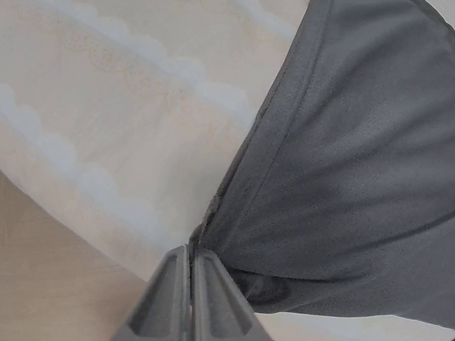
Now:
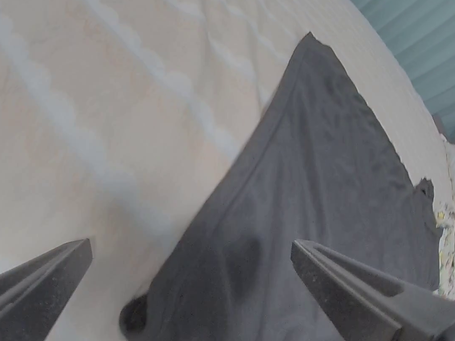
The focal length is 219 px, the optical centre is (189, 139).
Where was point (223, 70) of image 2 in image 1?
out of view
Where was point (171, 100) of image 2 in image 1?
out of view
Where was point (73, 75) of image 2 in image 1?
[117, 1]
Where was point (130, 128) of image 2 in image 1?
[182, 26]
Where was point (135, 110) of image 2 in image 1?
[182, 12]
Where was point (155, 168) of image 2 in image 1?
[217, 53]
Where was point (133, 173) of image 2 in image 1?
[197, 60]
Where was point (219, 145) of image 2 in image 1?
[272, 26]
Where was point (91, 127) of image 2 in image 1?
[146, 33]
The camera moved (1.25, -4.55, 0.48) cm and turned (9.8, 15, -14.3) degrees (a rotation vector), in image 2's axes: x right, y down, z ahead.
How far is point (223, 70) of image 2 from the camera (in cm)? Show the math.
In image 1: out of view, so can't triangulate
Estimated depth ≈ 18.6 cm
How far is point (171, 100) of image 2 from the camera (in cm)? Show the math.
In image 1: out of view, so can't triangulate
Estimated depth ≈ 15.2 cm
